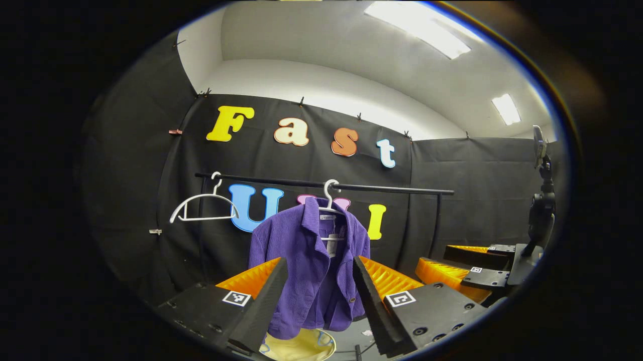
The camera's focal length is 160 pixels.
Input: Checking: how far is the jacket from my camera right now (centimetres)? No need to be exact.
Output: approximately 36 centimeters
Input: Camera-to-black rail near (392, 189) range (centimetres)? No need to be exact.
Output: approximately 42 centimeters
